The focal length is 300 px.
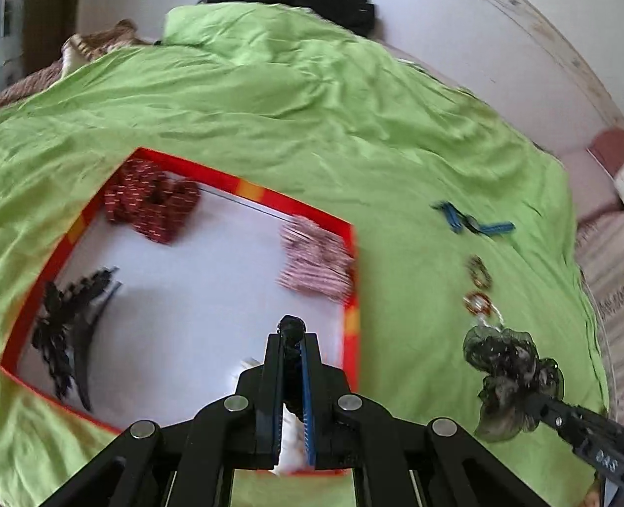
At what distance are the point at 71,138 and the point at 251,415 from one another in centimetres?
38.0

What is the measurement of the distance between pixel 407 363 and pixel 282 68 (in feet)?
1.703

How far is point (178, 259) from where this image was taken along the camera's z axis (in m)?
0.254

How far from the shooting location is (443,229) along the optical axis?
48.6cm

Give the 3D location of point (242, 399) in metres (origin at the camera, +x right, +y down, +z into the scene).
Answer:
(-0.019, 0.041, 0.077)

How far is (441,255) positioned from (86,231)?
458 mm

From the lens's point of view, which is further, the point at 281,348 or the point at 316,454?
the point at 281,348

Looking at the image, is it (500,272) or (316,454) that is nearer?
(316,454)

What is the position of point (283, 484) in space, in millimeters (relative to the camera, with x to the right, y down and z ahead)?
(-18, 169, 176)

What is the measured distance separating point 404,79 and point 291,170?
0.338 metres

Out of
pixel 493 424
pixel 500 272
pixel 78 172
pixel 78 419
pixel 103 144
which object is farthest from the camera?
pixel 500 272

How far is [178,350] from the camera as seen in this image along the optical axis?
0.684 ft

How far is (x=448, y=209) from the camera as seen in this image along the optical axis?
20.33 inches

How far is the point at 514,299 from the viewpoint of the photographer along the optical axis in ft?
1.516

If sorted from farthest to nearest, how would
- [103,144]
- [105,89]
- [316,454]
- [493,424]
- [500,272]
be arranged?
[500,272] → [105,89] → [103,144] → [493,424] → [316,454]

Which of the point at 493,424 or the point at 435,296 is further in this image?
the point at 435,296

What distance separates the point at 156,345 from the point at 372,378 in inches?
7.69

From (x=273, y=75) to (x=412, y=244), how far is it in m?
0.373

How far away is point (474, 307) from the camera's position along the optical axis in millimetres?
403

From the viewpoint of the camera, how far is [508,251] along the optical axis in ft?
1.811

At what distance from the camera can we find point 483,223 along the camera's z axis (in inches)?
22.50

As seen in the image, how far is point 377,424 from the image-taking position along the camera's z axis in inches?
2.67

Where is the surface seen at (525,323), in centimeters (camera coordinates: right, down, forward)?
(38.2, 11.9, 43.4)
